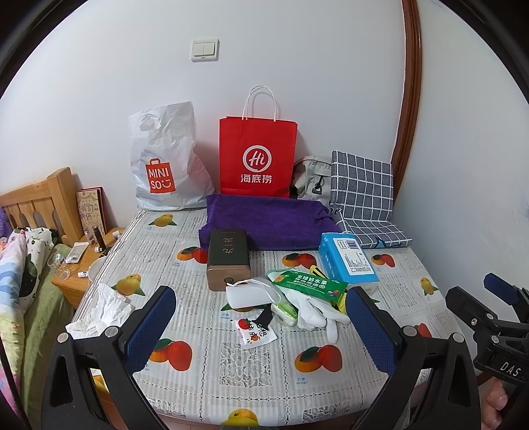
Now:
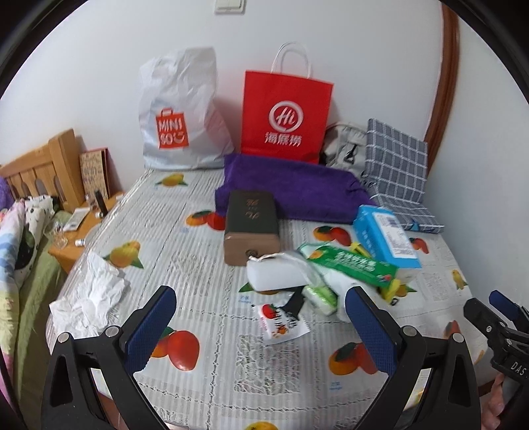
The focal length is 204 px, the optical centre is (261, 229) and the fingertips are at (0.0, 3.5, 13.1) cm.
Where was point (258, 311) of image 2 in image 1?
[235, 324]
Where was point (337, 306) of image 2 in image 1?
[297, 318]
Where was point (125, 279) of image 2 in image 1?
[131, 304]
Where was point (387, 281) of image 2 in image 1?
[336, 295]
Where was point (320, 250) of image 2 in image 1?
[283, 275]
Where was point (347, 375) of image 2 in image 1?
[311, 372]
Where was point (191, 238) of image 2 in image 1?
[181, 271]
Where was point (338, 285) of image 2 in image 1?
[296, 301]
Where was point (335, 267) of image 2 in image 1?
[293, 287]
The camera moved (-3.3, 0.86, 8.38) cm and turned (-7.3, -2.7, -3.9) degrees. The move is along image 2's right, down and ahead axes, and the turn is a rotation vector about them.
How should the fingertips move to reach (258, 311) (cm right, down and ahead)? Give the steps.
In image 1: (235, 324)
Lens distortion: too large to triangulate
Estimated depth ≈ 25.5 cm
Right of the camera ≈ -0.4 cm
Down from the camera ≈ 10.9 cm
Offset = (right, down, depth) - fingertips = (-0.4, 10.9, 25.5) - (0.0, 3.5, 13.1) = (-0.4, 7.4, 12.4) cm
Would the fingertips close on that exact spot? no
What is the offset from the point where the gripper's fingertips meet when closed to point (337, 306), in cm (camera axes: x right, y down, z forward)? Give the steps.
In image 1: (297, 318)
Lens distortion: too large to triangulate
Estimated depth ≈ 24.2 cm
Right of the camera ≈ 10.0 cm
Down from the camera ≈ 10.2 cm
Offset = (right, down, depth) - fingertips = (10.0, 10.2, 24.2) - (0.0, 3.5, 13.1) = (10.0, 6.7, 11.1) cm
Would the fingertips close on that exact spot? no
